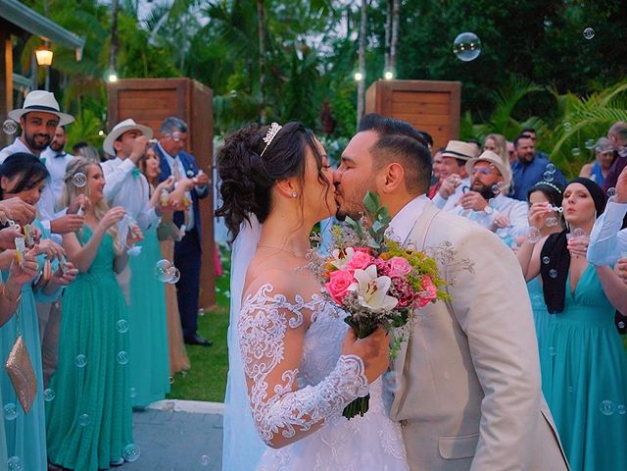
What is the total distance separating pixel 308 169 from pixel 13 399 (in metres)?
2.68

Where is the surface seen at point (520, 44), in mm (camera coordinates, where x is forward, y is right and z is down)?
(22578, 6434, -5917)

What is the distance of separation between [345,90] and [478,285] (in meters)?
27.7

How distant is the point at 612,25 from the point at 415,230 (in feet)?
55.1

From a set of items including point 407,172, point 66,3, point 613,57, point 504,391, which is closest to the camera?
point 504,391

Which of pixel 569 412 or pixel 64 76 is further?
pixel 64 76

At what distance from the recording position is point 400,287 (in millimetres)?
2053

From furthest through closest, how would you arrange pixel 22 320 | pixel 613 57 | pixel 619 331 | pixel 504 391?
1. pixel 613 57
2. pixel 619 331
3. pixel 22 320
4. pixel 504 391

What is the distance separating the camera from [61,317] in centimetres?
556

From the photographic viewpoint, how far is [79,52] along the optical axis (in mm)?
22984

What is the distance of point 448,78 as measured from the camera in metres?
23.5

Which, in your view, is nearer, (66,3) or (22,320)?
(22,320)

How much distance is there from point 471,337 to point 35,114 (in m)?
5.46

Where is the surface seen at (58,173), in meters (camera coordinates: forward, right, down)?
(7.64, -2.68, -0.65)

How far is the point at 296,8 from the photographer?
35.3 meters

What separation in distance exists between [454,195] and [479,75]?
650 inches

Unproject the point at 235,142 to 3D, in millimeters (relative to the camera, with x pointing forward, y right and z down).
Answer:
(2809, -301, -358)

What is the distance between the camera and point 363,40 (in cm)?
2084

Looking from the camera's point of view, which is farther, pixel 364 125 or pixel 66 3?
pixel 66 3

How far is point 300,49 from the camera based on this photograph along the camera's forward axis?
31172mm

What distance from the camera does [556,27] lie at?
2236cm

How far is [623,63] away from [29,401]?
17.6 metres

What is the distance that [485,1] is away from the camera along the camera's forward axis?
73.2ft
